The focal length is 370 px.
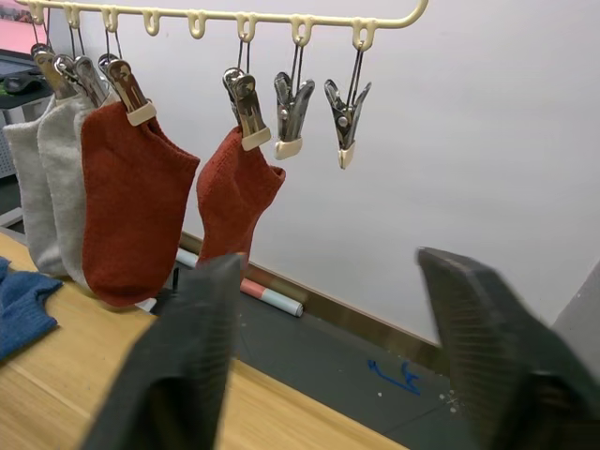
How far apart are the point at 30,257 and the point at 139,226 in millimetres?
155

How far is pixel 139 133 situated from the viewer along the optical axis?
11.08 inches

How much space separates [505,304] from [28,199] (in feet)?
1.278

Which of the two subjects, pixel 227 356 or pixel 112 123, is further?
pixel 112 123

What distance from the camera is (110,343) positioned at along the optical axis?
30.6cm

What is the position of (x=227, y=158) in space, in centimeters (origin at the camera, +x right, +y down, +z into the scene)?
(-5.1, -4.5, 25.3)

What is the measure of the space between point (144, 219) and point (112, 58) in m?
0.136

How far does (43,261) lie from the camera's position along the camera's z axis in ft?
1.159

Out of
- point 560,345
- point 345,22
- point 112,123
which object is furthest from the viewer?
point 112,123

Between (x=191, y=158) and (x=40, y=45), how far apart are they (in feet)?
0.446

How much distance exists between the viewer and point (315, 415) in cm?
27.5

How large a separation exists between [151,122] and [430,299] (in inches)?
10.13

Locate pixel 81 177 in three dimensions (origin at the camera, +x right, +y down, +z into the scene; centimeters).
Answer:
(-18.7, -4.0, 30.8)

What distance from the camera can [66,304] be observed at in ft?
1.104

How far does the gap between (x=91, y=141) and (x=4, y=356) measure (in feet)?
0.595

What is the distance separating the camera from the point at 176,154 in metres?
0.305

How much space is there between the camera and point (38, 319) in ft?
1.017

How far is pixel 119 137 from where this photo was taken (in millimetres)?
280

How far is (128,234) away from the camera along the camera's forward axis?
329mm

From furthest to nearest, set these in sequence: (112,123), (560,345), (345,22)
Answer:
1. (112,123)
2. (345,22)
3. (560,345)

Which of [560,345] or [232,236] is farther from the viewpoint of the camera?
[232,236]

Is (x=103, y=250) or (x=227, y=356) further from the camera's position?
(x=103, y=250)

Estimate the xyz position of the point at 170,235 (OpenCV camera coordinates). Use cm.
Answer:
(-12.6, 1.1, 35.3)
